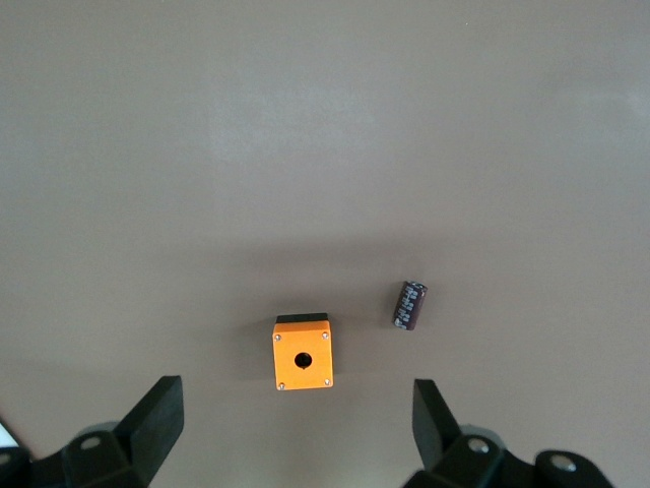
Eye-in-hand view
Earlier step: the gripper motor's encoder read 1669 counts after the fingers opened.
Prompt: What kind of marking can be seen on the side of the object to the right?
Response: Pale printed lettering

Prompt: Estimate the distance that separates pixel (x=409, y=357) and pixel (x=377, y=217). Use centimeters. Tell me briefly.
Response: Pixel (x=409, y=357) and pixel (x=377, y=217) sit about 21.0 cm from each other.

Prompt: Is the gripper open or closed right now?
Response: The gripper is open, with its two fingers spread wide apart.

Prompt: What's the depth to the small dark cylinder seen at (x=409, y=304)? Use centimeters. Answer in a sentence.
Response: The camera depth at the small dark cylinder seen at (x=409, y=304) is 52.5 cm.

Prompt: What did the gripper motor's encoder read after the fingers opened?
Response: The encoder read 1669 counts after the fingers opened.

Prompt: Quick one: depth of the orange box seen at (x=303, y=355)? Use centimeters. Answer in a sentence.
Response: Looking through the camera, the orange box seen at (x=303, y=355) is about 50.6 cm away.

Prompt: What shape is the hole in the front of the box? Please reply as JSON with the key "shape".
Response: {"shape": "round"}

